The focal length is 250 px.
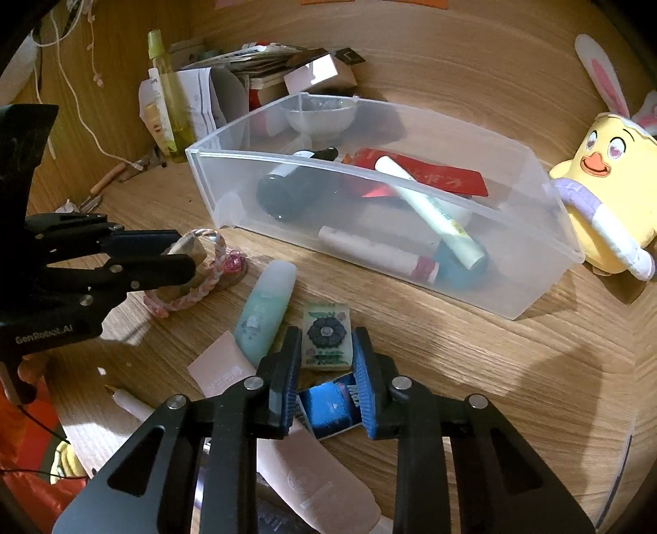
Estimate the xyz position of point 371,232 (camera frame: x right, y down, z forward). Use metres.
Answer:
(0.027, -0.023, 0.143)

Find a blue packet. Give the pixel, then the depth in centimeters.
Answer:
[331, 407], 11.1 centimeters

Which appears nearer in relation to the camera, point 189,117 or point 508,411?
point 508,411

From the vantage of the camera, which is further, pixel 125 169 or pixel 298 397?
pixel 125 169

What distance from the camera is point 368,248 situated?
0.507ft

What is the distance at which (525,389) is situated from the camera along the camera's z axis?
0.11 m

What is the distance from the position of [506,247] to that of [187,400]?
0.15 m

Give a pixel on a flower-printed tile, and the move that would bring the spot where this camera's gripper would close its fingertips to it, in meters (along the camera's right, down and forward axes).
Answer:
(327, 335), offset (0.001, -0.004, 0.000)

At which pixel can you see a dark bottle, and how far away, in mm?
(288,193), 146 mm

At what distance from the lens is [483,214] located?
97mm

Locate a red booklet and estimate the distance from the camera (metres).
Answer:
(431, 173), 0.199 metres

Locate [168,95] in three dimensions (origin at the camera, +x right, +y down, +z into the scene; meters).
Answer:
(-0.207, -0.237, 0.227)

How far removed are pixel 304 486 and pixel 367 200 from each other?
0.14 metres

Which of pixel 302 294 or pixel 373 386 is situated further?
pixel 302 294

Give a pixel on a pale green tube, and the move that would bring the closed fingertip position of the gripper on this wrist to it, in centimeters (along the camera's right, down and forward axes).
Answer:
[265,312], offset (-3.4, -1.4, 1.0)

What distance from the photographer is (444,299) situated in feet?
0.51

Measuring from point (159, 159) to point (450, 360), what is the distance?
0.45 metres

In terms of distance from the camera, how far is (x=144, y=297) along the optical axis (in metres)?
0.14

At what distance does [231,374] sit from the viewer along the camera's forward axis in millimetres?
112

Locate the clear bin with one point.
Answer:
(534, 230)

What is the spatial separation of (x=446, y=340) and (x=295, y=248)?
12.2 cm

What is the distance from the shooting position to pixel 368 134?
0.781ft

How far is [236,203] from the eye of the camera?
0.17 meters
